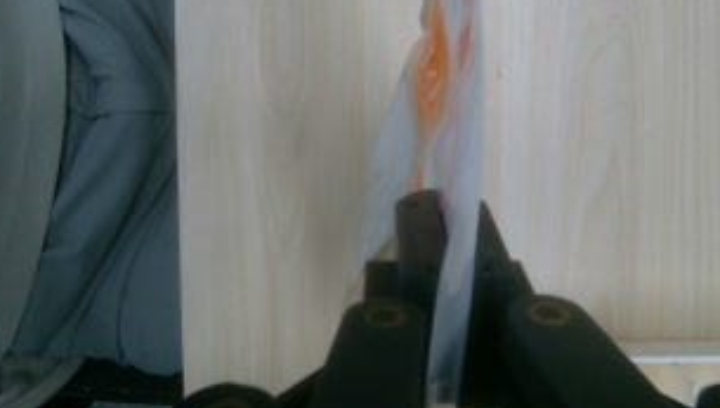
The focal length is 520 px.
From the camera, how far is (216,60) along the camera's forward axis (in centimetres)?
29.9

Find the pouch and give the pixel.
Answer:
(437,90)

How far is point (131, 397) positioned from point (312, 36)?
1.193 feet

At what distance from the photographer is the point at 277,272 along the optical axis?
1.006 feet

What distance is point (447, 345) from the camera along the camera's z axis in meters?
0.078

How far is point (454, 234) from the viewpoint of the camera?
88 millimetres

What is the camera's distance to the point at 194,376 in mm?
312

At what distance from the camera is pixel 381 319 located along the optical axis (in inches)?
2.94

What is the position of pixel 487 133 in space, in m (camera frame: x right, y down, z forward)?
(0.075, -0.042, 0.298)

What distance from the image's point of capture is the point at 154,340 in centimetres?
37.8

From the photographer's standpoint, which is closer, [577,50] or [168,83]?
[577,50]

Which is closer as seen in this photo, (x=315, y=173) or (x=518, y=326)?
(x=518, y=326)

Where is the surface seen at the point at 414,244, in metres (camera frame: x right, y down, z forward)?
(0.010, 0.007, 0.090)

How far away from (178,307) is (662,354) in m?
0.311

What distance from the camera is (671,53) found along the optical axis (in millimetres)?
292

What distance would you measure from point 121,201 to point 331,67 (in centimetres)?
17.1
